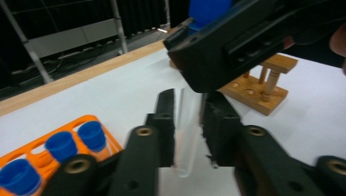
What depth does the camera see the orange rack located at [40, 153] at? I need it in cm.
18.9 cm or so.
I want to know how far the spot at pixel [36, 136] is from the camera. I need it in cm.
That's 27.2 cm.
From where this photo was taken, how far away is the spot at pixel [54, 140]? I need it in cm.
The camera is 11.5 cm from the spot at pixel [54, 140].
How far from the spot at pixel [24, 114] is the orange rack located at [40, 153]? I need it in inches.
Roughly 7.0 in.
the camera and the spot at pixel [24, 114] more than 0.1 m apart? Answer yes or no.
Yes
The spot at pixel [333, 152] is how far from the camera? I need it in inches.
Depth: 8.9 in.
